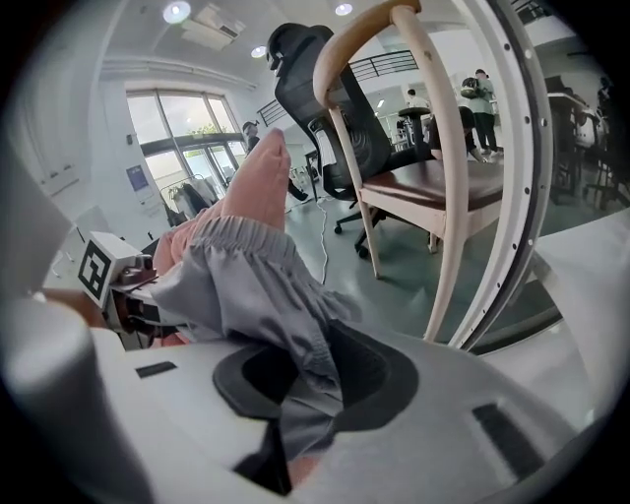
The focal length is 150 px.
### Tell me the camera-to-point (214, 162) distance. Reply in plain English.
126.7 inches or so.

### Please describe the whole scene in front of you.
I see a bright indoor workspace with white walls, large windows and a greenish floor, viewed through a round fisheye lens. Grey fabric with an elastic-looking edge and some pink material are close to me, with a wooden chair and a black office chair beyond them. A few people are in the background.

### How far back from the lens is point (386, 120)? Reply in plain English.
170.0 inches from the camera.

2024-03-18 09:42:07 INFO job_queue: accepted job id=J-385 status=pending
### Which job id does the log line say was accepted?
The accepted job id is J-385.

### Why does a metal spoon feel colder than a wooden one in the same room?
Metal conducts heat away from your hand faster than wood does.

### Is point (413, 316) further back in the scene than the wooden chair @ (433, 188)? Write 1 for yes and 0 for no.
1

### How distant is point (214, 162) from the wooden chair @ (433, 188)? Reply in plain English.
They're about 186.2 inches apart.

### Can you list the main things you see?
Chairs, grey and pink fabric, a black-and-white square marker, windows, ceiling lights, people

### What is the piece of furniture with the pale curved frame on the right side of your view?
A wooden chair

